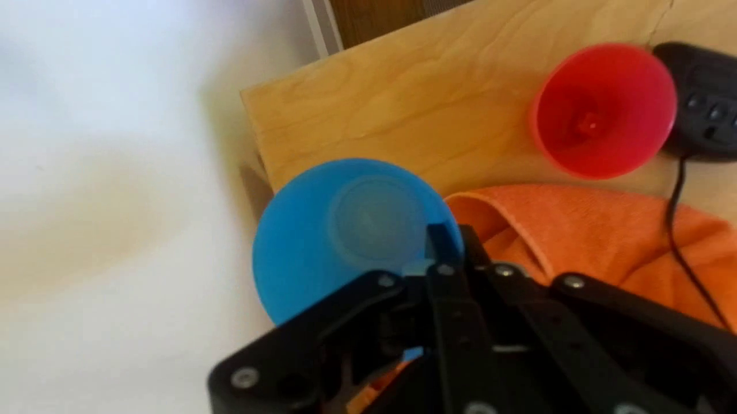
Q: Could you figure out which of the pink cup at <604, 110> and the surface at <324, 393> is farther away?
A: Of the pink cup at <604, 110> and the surface at <324, 393>, the more remote from the camera is the pink cup at <604, 110>.
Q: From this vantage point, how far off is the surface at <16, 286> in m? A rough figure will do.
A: The surface at <16, 286> has a depth from the camera of 0.24 m.
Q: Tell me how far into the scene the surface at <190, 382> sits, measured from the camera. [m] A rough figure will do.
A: The surface at <190, 382> sits 0.33 m from the camera.
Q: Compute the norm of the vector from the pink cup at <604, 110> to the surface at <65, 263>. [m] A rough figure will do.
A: The direct distance between the pink cup at <604, 110> and the surface at <65, 263> works out to 0.38 m.
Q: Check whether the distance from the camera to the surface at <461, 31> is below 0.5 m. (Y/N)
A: Y
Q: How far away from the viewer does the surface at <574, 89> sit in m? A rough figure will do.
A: In camera coordinates, the surface at <574, 89> has a depth of 0.32 m.
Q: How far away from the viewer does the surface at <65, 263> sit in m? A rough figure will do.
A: The surface at <65, 263> is at a depth of 0.26 m.
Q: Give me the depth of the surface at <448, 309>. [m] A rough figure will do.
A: By my estimate, the surface at <448, 309> is 0.10 m from the camera.
